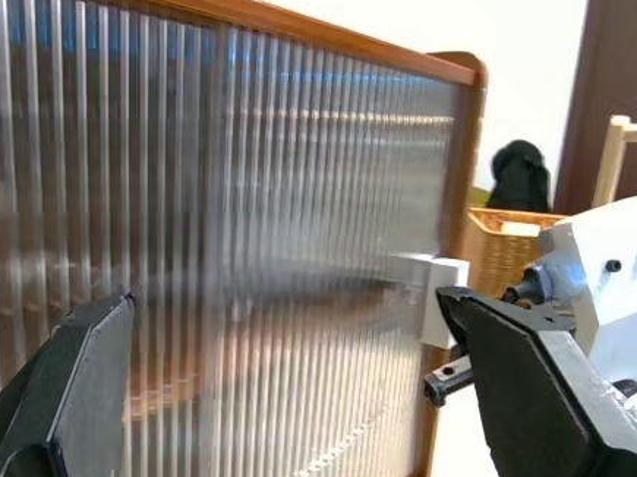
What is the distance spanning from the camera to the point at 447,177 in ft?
1.25

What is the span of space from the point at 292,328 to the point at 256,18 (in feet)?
0.44

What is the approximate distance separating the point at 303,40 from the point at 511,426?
0.20 metres

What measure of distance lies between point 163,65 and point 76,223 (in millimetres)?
61

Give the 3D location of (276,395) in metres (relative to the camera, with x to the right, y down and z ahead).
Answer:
(-0.020, 0.074, 0.270)

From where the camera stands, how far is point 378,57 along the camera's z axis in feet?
0.97

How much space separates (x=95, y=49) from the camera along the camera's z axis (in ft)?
0.56

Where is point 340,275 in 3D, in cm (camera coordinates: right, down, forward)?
(1.1, 1.9, 30.1)

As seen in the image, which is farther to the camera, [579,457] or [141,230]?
[141,230]

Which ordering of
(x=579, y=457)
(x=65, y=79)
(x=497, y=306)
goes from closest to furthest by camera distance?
1. (x=579, y=457)
2. (x=497, y=306)
3. (x=65, y=79)

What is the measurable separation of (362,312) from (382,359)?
1.71 inches

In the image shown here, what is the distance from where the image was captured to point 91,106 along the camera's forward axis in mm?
174

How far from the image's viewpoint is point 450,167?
380 millimetres

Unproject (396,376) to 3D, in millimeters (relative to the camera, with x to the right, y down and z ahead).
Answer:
(48, 87, 365)

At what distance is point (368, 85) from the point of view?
0.29 metres

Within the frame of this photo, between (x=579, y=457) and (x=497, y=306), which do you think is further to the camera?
(x=497, y=306)

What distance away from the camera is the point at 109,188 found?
18.4cm

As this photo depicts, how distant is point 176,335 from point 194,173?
6.2cm

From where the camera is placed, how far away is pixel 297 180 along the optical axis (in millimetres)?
261

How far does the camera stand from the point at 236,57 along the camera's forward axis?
221 millimetres

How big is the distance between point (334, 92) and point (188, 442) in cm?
16.7

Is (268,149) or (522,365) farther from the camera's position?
(268,149)

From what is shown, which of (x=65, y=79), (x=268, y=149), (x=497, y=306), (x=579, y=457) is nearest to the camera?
(x=579, y=457)
